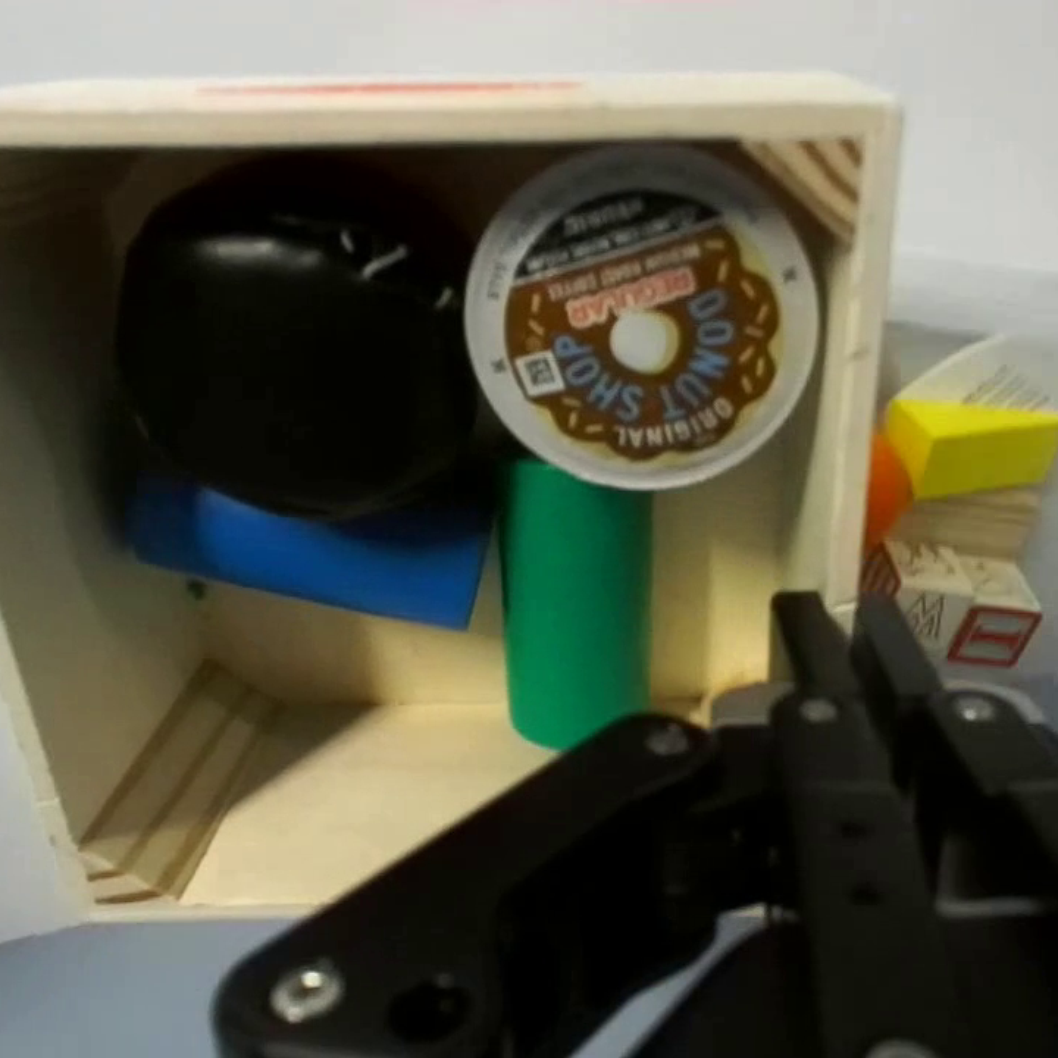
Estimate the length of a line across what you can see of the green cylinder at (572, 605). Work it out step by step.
Actual size ≈ 2.8 cm
Opposite edges: (504, 605), (650, 605)
Size in the image = 650 - 504 = 146 px
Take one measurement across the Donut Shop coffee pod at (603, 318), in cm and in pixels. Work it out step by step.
Actual size ≈ 5.0 cm
Opposite edges: (465, 318), (819, 318)
Size in the image = 819 - 465 = 354 px
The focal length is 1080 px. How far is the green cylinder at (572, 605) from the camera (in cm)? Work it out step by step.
Depth = focal length × actual size / size in the image = 1080 × 2.8 / 146 = 20.7 cm
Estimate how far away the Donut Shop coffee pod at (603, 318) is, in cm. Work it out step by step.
Depth = focal length × actual size / size in the image = 1080 × 5.0 / 354 = 15.3 cm
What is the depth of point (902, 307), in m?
0.364
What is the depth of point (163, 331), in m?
0.163
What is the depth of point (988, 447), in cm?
38.2
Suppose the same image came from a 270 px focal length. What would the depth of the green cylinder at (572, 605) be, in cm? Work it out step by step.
Depth = focal length × actual size / size in the image = 270 × 2.8 / 146 = 5.2 cm
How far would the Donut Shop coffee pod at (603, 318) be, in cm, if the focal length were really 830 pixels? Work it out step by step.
Depth = focal length × actual size / size in the image = 830 × 5.0 / 354 = 11.7 cm
